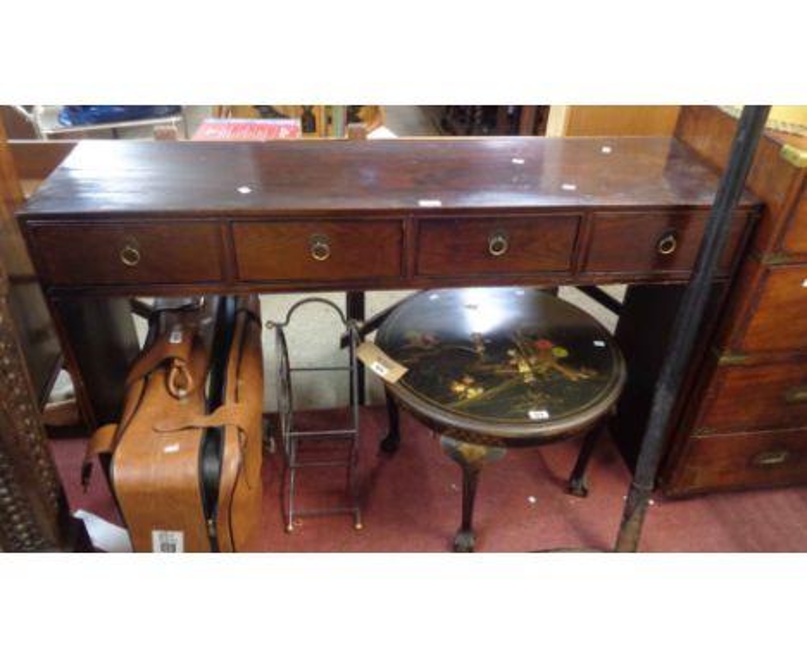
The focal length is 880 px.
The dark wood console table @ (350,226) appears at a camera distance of one hundred sixty-nine centimetres.
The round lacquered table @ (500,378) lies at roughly one hundred eighty-eight centimetres from the camera.
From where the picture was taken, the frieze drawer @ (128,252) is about one hundred sixty-seven centimetres away.
